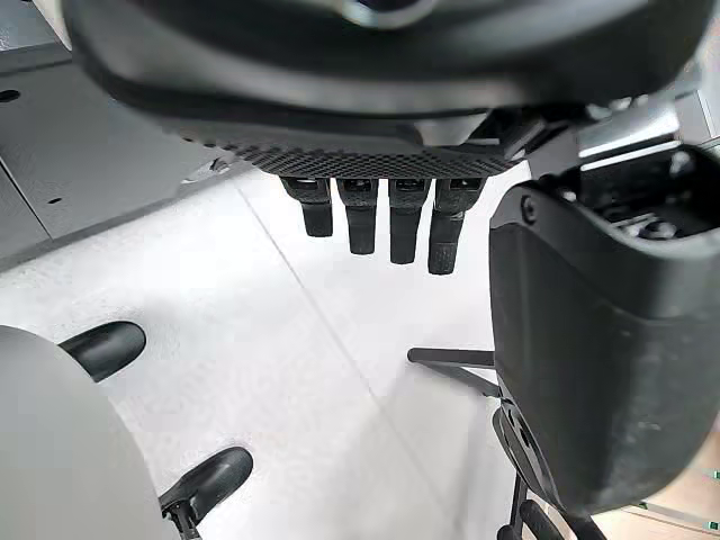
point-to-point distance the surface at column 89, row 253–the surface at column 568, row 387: 66 cm
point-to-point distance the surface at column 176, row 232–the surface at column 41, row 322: 22 cm
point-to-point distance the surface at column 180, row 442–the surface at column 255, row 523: 17 cm
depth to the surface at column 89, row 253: 52 cm
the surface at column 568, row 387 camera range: 6 cm
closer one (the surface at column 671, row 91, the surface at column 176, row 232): the surface at column 671, row 91
